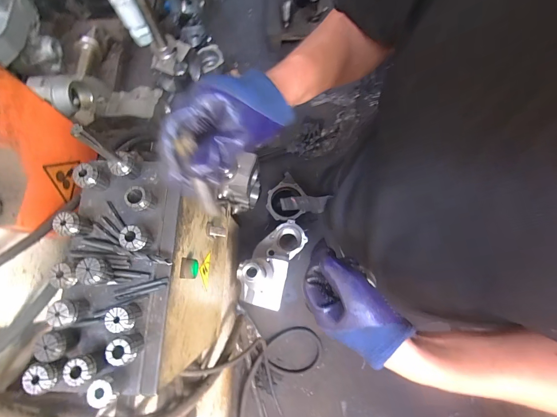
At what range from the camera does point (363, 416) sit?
3.981 feet

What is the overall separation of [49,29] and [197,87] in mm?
1322

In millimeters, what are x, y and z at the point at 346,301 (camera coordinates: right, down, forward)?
(70, 96, 305)

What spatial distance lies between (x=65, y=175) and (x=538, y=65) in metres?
0.62

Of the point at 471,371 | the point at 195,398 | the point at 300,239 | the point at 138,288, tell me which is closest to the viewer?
the point at 471,371

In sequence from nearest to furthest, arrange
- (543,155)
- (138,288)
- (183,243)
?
(543,155) → (138,288) → (183,243)

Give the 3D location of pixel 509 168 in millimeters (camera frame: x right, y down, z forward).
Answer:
(151, -27, 198)

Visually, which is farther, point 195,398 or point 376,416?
point 376,416

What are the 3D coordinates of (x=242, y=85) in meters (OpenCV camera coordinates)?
(-0.034, -0.115, 0.270)

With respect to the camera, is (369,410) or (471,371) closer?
(471,371)

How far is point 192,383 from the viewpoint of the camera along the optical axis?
67.1 cm

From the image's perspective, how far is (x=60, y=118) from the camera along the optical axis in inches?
19.26

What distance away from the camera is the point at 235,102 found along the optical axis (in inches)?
10.07

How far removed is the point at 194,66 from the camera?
1.24 m

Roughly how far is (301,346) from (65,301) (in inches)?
43.31

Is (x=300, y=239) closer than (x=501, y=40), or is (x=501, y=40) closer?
(x=501, y=40)

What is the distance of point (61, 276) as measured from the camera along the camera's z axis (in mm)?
333

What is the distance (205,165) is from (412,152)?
7.38 inches

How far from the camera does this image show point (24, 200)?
426 mm

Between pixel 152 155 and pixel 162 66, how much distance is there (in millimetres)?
616

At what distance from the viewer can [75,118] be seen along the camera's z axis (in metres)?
0.59

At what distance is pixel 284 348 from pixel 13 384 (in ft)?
2.98

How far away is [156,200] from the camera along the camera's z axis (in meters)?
0.40
